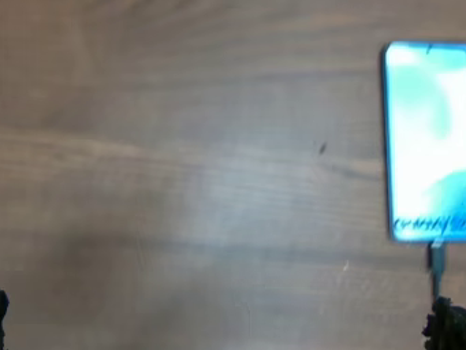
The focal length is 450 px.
Compared with the jaws, the phone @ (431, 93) is off to the right.
The forward offset of the phone from the gripper's fingertips along the approach axis is 275 mm.
